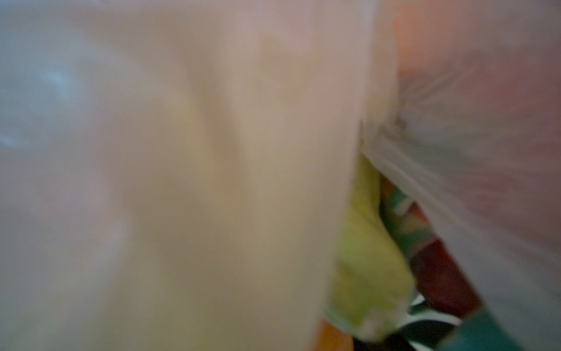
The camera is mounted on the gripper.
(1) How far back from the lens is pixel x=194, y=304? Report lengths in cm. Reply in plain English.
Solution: Measured from the camera, pixel x=194, y=304 is 7.3cm away.
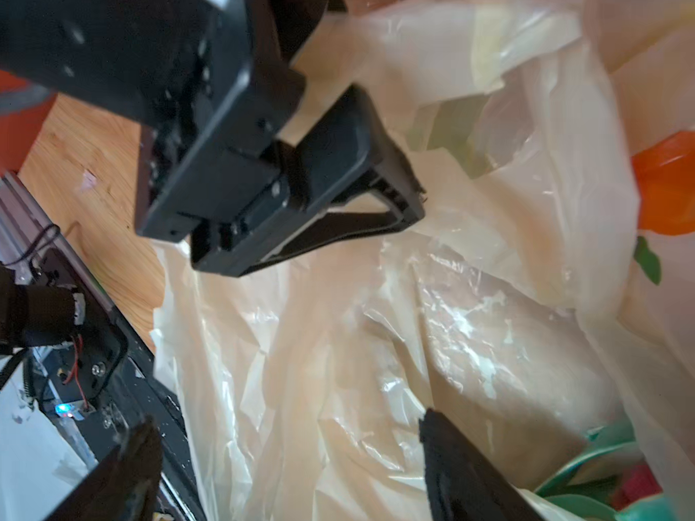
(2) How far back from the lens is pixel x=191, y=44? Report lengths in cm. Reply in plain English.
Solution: Measured from the camera, pixel x=191, y=44 is 7.4cm away.
